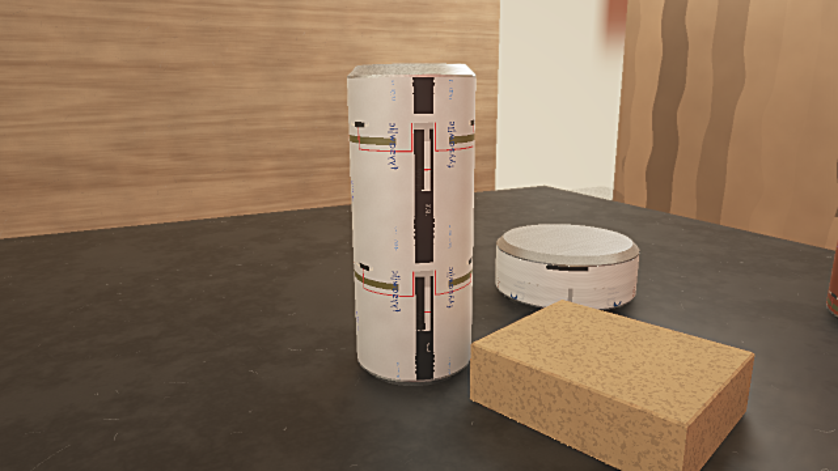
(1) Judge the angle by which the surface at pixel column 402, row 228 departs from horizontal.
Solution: 90 degrees
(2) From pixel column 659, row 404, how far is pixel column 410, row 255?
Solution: 10 cm
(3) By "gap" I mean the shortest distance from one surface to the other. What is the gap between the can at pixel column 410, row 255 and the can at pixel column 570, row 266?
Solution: 6 cm
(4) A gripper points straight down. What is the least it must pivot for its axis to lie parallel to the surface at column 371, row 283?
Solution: 0 degrees
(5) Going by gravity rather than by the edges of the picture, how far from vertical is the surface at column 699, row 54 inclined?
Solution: 0 degrees
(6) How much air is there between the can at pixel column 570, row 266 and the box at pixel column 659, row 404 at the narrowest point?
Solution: 4 cm
